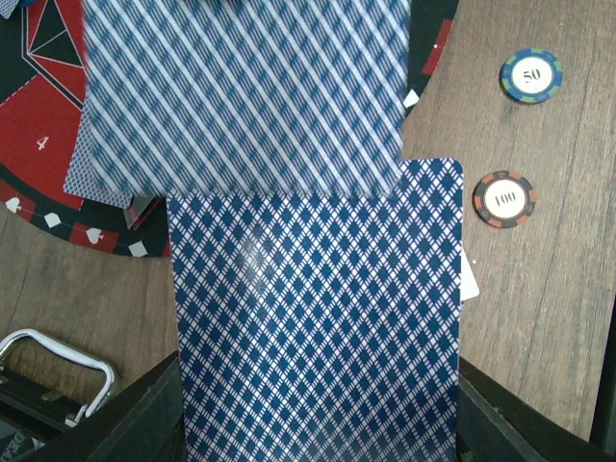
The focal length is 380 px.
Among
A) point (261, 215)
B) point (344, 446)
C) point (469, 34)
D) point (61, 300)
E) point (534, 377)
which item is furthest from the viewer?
point (61, 300)

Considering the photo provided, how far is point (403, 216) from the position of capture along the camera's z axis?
0.237 feet

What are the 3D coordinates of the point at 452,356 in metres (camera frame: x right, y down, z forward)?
(0.027, 0.024, 0.073)

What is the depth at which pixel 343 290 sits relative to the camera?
7.4 centimetres

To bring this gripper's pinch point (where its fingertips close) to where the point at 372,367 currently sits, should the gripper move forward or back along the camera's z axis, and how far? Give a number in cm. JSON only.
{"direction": "back", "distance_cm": 2.1}

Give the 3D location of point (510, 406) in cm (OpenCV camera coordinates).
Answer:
(3.4, 2.9, 6.3)

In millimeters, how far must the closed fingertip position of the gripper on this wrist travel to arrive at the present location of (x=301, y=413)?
17

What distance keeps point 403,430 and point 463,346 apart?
207 millimetres

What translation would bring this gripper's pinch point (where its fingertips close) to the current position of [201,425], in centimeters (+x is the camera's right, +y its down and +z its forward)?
(-2.4, 0.6, -1.6)

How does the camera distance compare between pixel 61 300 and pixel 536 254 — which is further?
pixel 61 300

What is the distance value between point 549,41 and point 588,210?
123 millimetres

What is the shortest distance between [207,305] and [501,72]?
0.915ft

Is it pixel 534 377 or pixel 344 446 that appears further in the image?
pixel 534 377

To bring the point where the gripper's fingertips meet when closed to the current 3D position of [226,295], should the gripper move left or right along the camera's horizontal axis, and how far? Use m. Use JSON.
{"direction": "left", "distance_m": 0.018}

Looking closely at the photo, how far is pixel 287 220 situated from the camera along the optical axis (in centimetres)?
7.5

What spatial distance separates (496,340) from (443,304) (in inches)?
8.52

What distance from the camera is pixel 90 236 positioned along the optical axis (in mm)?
306

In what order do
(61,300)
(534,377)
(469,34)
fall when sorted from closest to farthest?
(534,377) → (469,34) → (61,300)

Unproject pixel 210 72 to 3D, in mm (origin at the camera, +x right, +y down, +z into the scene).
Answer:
(-18, -29, 68)

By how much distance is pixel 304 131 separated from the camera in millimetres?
69

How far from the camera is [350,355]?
0.075 meters

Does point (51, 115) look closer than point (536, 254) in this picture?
No

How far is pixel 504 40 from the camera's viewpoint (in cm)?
26.9

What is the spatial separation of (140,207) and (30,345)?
15.2 cm

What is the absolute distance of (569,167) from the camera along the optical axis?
256 millimetres

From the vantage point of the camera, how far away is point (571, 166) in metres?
0.256
